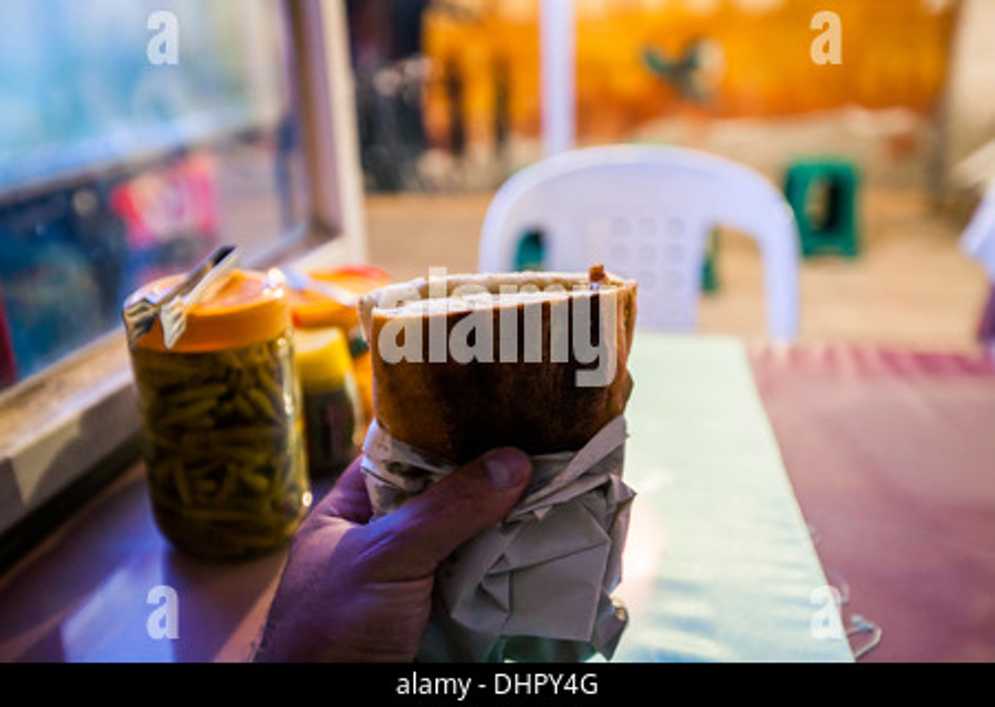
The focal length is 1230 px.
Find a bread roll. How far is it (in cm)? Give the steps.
Position in the image: (500, 359)
Edge pixels: (374, 370), (629, 350)
Apparent span = √((629 - 374)² + (370 - 350)²) = 256 px
Physical span ≈ 12.1 cm
Distance = focal length · physical span / apparent span = 1230 · 12.1 / 256 = 58.1 cm
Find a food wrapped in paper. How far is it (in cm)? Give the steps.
Position in the image: (529, 405)
Edge pixels: (485, 277), (542, 657)
Apparent span = √((542 - 485)² + (657 - 277)²) = 384 px
Physical span ≈ 18.6 cm
Distance = focal length · physical span / apparent span = 1230 · 18.6 / 384 = 59.6 cm
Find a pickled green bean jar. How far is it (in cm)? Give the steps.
Position in the image: (224, 420)
Edge pixels: (222, 283), (226, 557)
Apparent span = √((226 - 222)² + (557 - 283)²) = 274 px
Physical span ≈ 16.3 cm
Distance = focal length · physical span / apparent span = 1230 · 16.3 / 274 = 73.2 cm
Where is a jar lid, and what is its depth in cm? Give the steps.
Position in the image: (226, 314)
Edge pixels: (138, 341), (288, 301)
Apparent span = √((288 - 138)² + (341 - 301)²) = 155 px
Physical span ≈ 9.0 cm
Distance = focal length · physical span / apparent span = 1230 · 9.0 / 155 = 71.4 cm
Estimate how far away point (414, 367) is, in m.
0.58
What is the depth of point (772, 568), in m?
0.75
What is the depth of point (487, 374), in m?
0.58
